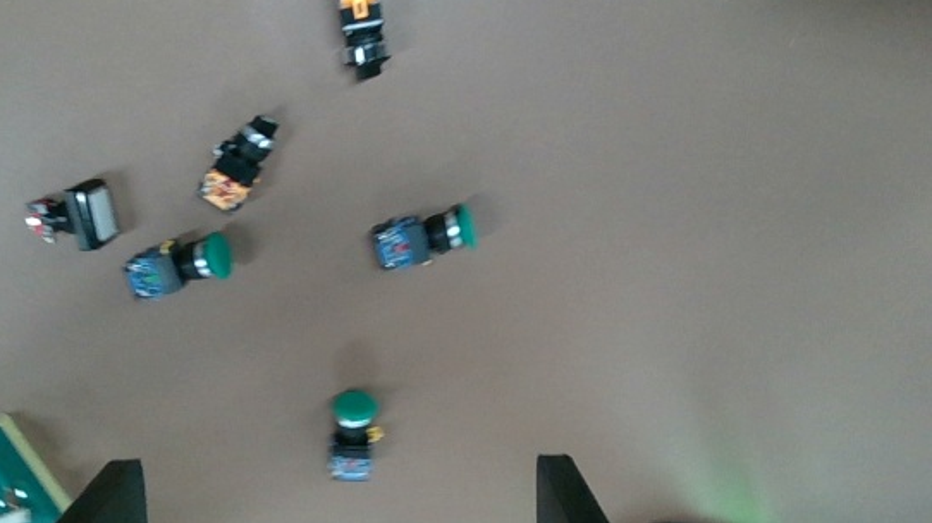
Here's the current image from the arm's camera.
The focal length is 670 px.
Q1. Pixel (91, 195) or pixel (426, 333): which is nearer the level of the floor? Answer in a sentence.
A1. It's pixel (426, 333).

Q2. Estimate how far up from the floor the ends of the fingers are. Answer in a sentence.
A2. The drop is 38.7cm.

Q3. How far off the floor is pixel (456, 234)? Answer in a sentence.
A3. Its height is 2.7cm.

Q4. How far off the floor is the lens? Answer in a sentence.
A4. The camera is at 52.4cm.

